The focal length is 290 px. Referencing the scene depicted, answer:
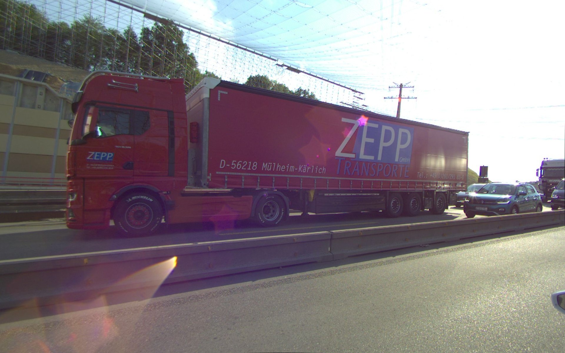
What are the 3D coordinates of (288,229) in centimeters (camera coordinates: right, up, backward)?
(11, -136, -812)

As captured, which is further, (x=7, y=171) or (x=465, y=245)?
(x=7, y=171)

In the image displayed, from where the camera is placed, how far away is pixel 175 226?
26.4 feet

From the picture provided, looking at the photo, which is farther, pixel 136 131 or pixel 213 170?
pixel 213 170

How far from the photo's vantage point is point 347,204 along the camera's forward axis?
10412 millimetres

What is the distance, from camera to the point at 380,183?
11485 mm

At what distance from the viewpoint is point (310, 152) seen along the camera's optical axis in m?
9.57

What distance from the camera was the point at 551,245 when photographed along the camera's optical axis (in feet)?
22.6

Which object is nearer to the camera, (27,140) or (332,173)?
(332,173)

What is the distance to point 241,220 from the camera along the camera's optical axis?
971 centimetres

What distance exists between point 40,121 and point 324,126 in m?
47.6

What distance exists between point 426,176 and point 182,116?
10.8 metres

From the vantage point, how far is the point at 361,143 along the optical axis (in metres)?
10.9

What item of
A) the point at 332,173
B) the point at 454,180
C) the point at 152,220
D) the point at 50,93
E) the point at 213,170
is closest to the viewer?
the point at 152,220

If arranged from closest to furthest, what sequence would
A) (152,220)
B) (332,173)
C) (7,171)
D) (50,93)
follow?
(152,220), (332,173), (7,171), (50,93)

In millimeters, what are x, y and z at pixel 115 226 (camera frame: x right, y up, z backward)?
(-4678, -1278, -8025)

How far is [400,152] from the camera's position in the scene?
39.8 feet

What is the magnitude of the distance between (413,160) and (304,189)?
226 inches

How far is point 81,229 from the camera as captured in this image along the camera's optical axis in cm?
746

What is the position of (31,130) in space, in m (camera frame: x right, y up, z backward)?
(-35.09, 6.40, -40.13)

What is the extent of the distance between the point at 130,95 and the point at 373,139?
27.4ft

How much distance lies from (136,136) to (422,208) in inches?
555

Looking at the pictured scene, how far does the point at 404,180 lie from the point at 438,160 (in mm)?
2715
